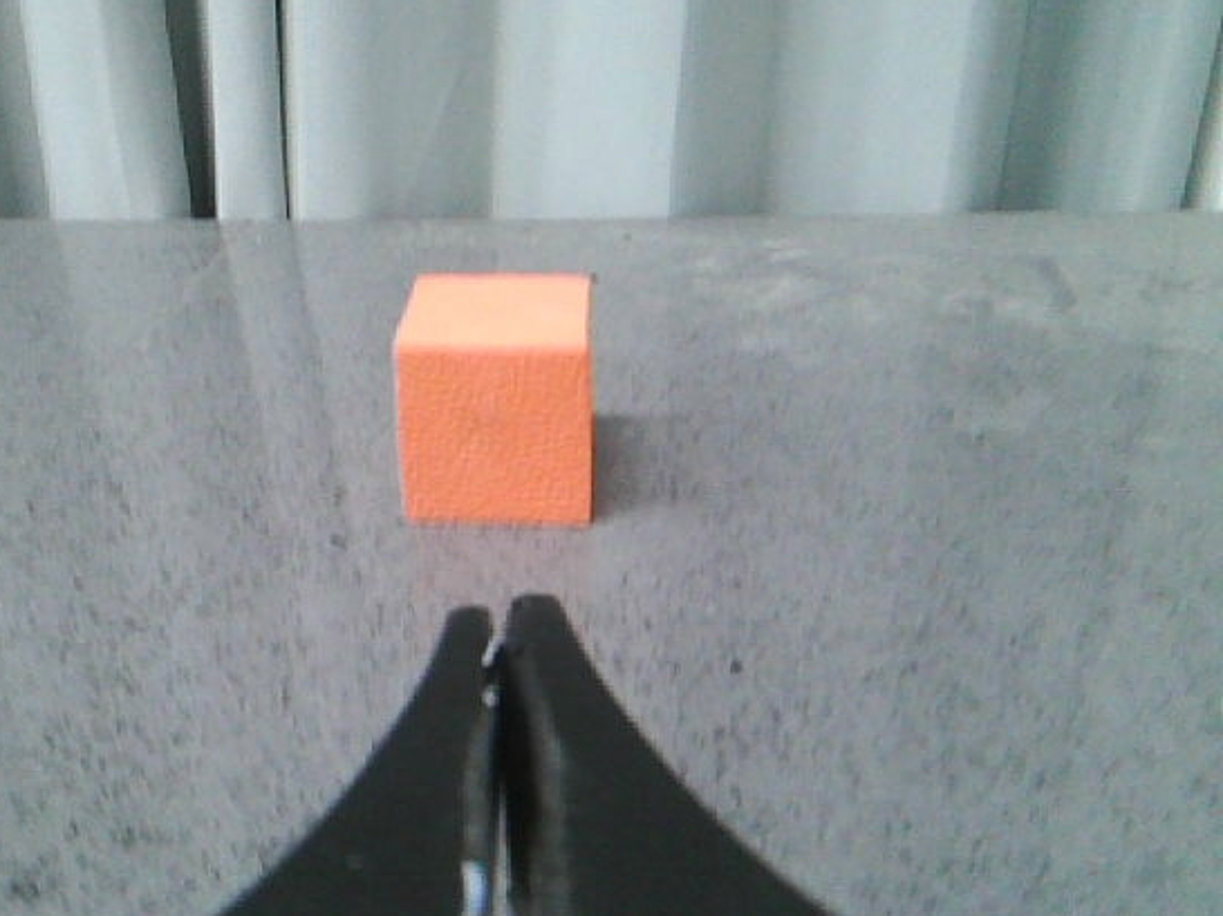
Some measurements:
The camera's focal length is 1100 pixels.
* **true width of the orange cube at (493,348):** 5.8 centimetres
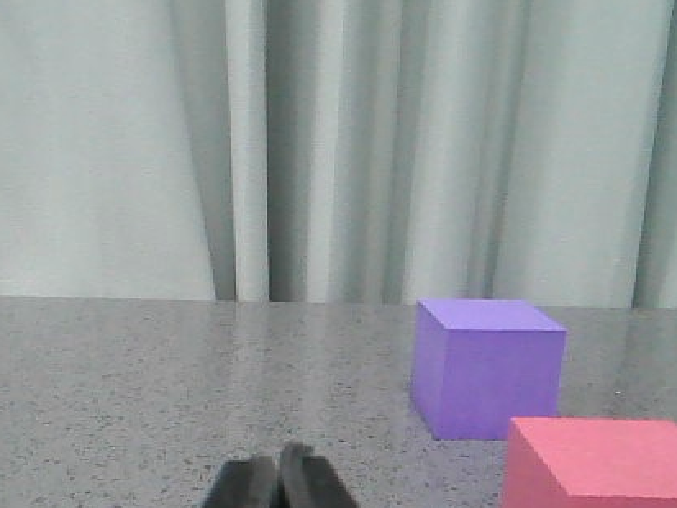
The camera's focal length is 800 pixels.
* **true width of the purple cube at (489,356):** 7.7 centimetres
